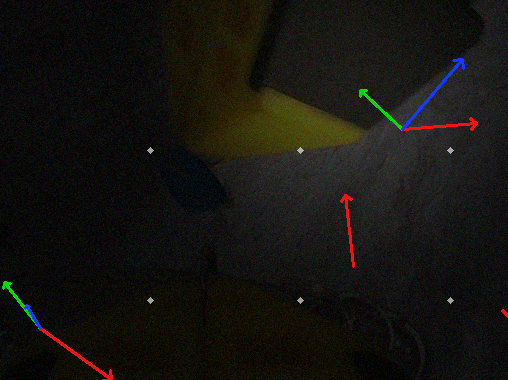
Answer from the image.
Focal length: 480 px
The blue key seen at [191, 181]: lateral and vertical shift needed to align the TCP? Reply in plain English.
Depth aside, aligning with the blue key seen at [191, 181] needs a move of 3 mm left and 3 mm up.
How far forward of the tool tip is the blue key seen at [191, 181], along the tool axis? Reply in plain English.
For the fingertips to be even with the blue key seen at [191, 181], the arm must advance 40 mm.
